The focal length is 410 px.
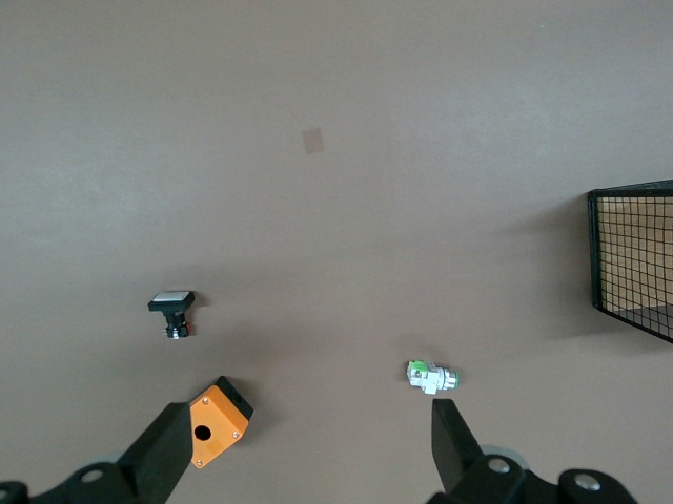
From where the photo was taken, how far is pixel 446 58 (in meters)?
0.500

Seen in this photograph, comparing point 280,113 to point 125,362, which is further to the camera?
point 125,362

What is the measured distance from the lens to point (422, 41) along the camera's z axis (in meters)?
0.498

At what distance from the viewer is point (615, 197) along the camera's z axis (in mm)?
492

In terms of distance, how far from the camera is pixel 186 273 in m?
0.552

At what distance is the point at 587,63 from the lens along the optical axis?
496mm

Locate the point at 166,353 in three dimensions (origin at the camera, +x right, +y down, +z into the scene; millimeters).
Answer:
(-244, 136, 571)

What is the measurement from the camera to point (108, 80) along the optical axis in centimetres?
51.6

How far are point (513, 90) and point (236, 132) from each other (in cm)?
35.3

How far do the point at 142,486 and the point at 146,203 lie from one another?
490mm

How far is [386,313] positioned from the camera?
0.552 m

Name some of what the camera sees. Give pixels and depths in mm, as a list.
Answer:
- green-capped switch [431, 376]: 529 mm
- orange box [216, 421]: 512 mm
- white cap [172, 296]: 541 mm

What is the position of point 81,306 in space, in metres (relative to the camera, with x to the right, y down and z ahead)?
(-0.361, 0.069, 0.564)

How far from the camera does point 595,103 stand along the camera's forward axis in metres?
0.502

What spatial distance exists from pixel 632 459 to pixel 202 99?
2.523 feet

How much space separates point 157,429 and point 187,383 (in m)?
0.493

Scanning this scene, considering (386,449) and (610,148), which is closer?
(610,148)
